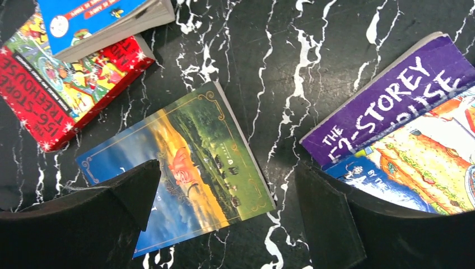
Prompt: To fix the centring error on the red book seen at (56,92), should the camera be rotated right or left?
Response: left

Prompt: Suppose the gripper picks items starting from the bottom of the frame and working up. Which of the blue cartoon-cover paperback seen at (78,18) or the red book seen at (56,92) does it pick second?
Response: the blue cartoon-cover paperback

